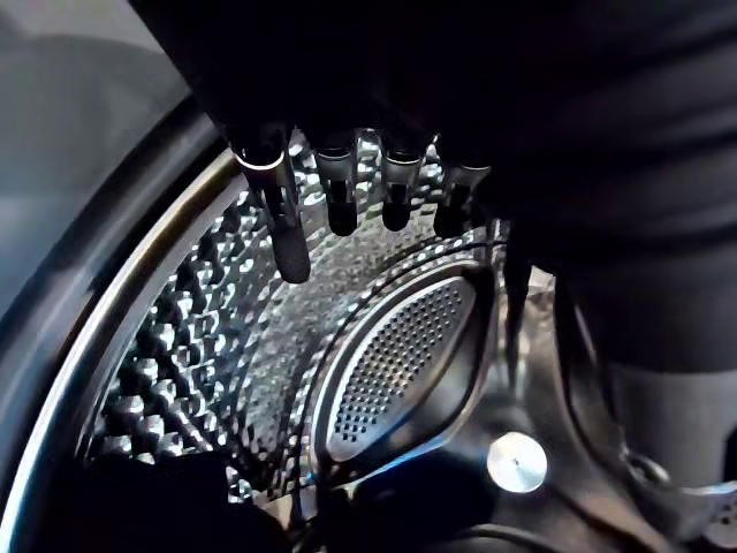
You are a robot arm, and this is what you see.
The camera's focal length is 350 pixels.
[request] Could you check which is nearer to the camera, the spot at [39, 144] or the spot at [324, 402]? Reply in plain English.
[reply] The spot at [39, 144] is the nearer one.
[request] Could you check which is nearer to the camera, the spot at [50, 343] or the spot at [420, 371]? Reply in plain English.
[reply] The spot at [50, 343] is the nearer one.
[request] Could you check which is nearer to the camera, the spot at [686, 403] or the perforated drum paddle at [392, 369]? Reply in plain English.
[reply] The spot at [686, 403] is the nearer one.
